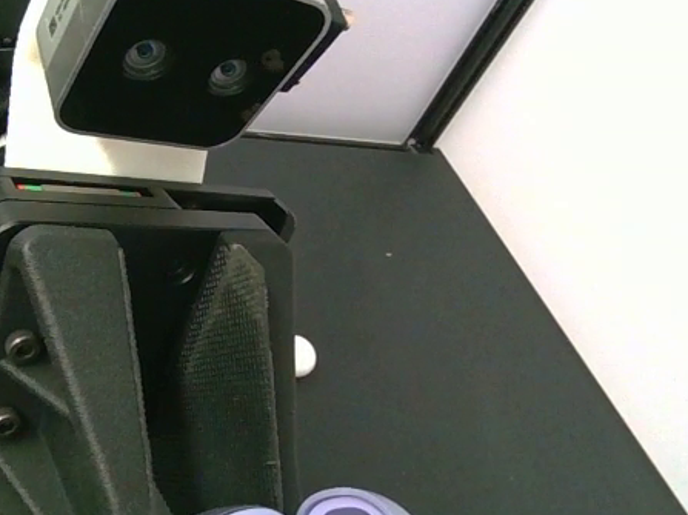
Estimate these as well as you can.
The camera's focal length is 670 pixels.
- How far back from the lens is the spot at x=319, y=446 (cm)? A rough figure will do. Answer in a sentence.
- It's roughly 56 centimetres from the lens.
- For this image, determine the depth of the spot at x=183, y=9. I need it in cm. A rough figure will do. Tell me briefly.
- Maybe 10 centimetres.
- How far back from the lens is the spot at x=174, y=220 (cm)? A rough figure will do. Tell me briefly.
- Estimated at 14 centimetres.
